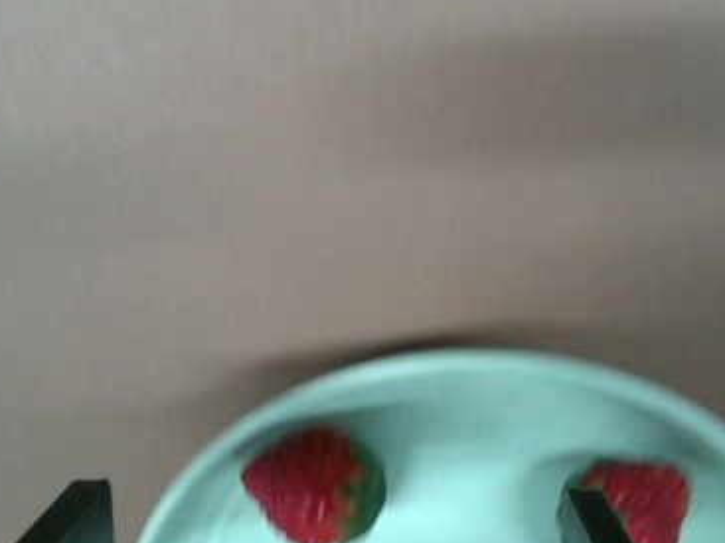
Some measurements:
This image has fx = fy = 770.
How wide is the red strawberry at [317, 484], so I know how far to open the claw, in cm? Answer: To grasp the red strawberry at [317, 484], the gripper must open about 3.1 cm.
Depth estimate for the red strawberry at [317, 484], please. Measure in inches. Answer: The range from the camera to the red strawberry at [317, 484] is 7.9 in.
